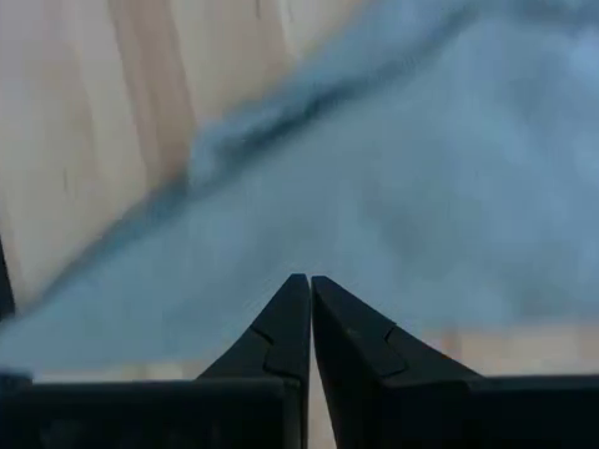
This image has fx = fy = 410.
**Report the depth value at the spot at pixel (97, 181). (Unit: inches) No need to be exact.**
7 in.

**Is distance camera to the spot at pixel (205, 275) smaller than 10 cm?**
Nope.

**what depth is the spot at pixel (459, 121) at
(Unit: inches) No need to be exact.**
6 in.

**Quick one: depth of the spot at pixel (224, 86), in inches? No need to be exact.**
7 in.

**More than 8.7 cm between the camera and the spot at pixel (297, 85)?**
Yep.

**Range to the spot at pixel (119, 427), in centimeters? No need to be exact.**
3 cm.

